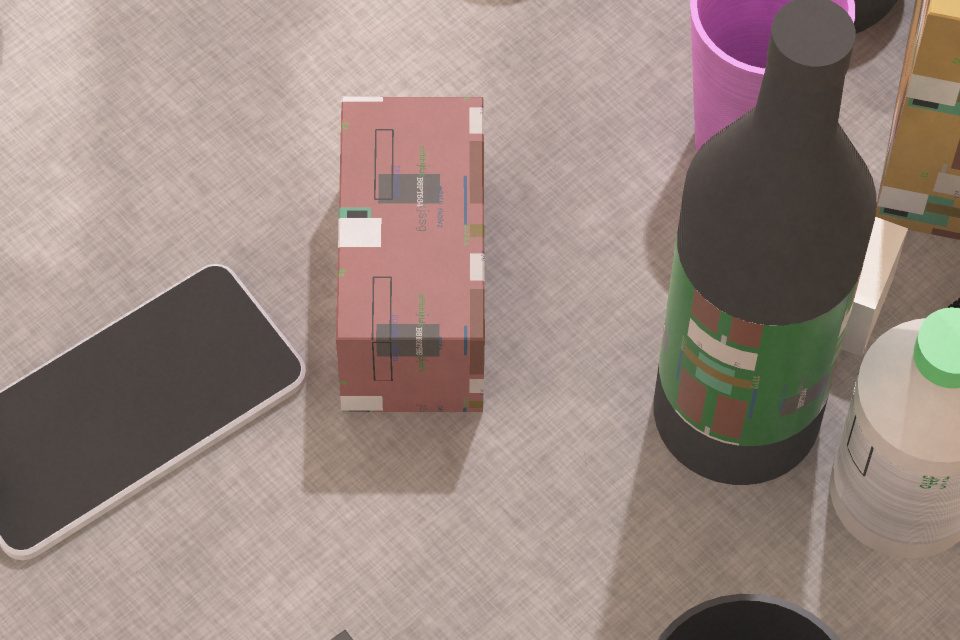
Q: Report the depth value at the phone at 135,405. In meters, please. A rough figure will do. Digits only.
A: 1.3
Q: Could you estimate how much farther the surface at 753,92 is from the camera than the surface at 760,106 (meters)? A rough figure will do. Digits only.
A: 0.2
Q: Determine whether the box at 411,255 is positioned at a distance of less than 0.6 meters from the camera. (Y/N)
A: N
